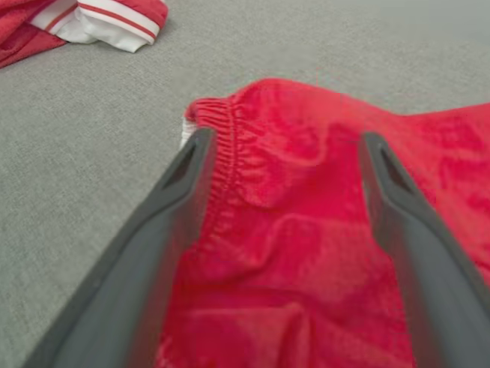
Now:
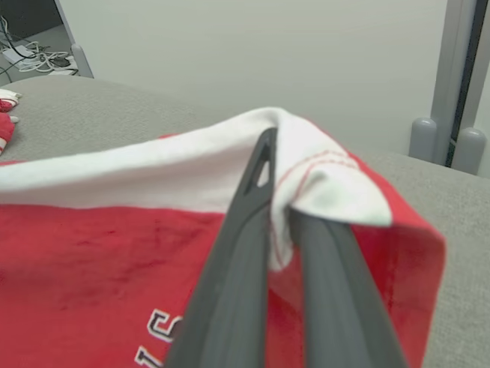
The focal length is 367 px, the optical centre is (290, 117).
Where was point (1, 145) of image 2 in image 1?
[155, 32]
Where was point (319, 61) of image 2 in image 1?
out of view
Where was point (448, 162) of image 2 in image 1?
out of view
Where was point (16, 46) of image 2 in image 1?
out of view
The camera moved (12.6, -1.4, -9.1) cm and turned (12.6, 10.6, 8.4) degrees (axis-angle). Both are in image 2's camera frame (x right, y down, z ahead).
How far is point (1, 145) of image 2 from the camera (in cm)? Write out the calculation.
Match in image 1: (155, 32)
Lens distortion: too large to triangulate
Estimated depth ~ 35.9 cm
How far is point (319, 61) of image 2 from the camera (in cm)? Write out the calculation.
Match in image 1: out of view, so can't triangulate
Estimated depth ~ 62.7 cm
